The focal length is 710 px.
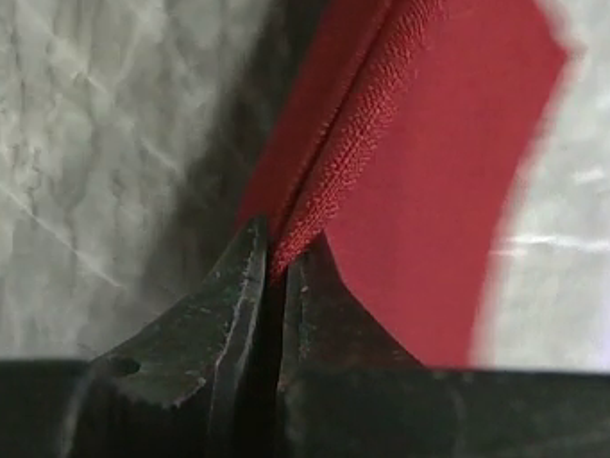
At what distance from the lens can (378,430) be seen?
3.3cm

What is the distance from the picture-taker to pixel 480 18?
310mm

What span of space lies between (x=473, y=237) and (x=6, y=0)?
0.762ft

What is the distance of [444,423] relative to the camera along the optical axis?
0.109 ft

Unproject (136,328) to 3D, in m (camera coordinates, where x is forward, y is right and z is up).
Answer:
(0.198, -0.046, -0.027)

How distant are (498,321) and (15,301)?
0.897 ft

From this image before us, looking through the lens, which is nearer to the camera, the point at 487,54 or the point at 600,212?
the point at 487,54

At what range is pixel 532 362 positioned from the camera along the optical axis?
0.42 m

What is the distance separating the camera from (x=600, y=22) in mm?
439

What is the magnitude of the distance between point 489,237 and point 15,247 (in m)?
0.23

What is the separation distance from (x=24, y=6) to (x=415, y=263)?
0.603ft

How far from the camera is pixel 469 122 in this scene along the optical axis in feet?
1.02

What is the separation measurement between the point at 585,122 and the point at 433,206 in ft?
0.66

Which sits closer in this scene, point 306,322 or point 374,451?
point 374,451

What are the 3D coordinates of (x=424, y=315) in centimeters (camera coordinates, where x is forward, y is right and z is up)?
(30.2, 5.0, -3.6)

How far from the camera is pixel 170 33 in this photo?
0.19m

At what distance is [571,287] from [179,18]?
1.147 feet

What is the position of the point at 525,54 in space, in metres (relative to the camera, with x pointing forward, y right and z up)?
(0.344, 0.110, 0.087)

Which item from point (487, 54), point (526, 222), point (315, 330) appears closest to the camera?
point (315, 330)

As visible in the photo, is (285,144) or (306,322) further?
(285,144)

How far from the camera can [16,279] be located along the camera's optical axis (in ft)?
0.55

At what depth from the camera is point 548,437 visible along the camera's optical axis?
33 millimetres

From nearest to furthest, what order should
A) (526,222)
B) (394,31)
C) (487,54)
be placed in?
(394,31)
(487,54)
(526,222)
